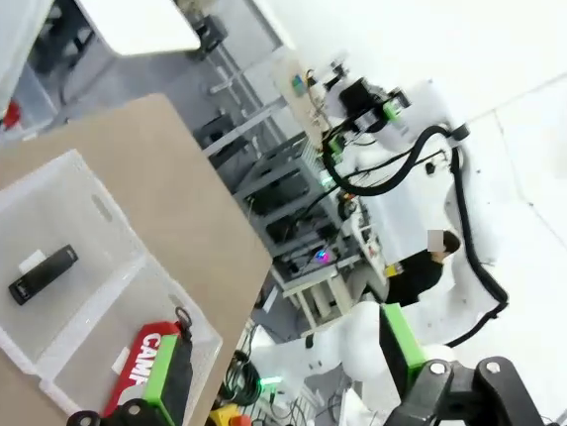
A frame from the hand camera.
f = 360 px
Does the spot at (250, 193) appear closer to the camera than the spot at (285, 396) in this picture? Return JSON.
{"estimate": false}
How far back from the spot at (11, 143) is the spot at (226, 158) along the optical axis, in m? Roughly is fine. Return JSON.
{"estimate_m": 1.3}
If you measured from the camera, would the spot at (287, 178) or the spot at (209, 113) be closer? Return JSON.
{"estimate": "spot at (287, 178)"}
How far off is the spot at (205, 128) from whoever took this picture, in m? Roughly is fine. Return JSON.
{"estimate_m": 2.5}
